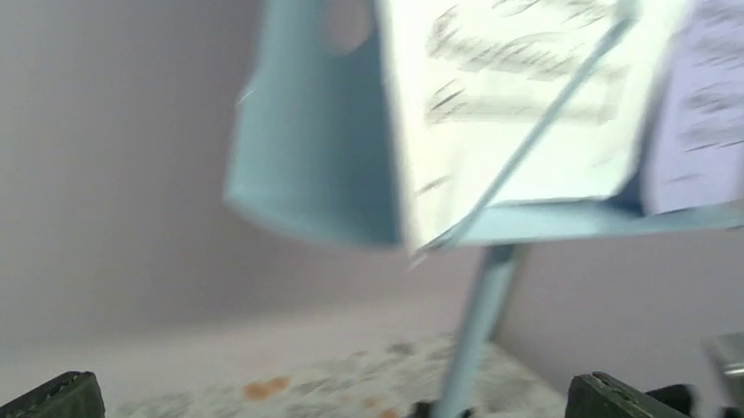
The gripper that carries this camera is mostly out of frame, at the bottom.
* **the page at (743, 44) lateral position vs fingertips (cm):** right by 24.3
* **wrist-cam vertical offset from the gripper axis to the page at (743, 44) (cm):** up by 4.3
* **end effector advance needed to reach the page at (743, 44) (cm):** 23.9
